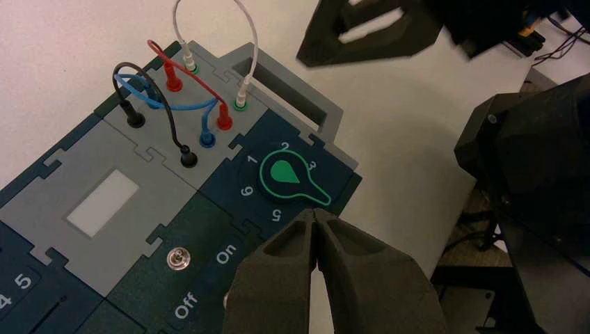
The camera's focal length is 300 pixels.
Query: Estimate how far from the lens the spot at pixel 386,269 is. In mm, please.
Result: 81
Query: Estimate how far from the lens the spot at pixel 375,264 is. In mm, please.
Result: 84
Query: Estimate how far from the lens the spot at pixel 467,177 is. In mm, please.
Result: 412
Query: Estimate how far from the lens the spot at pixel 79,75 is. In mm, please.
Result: 342
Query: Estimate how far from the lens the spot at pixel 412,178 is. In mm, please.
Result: 394
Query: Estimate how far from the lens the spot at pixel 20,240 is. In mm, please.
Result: 213
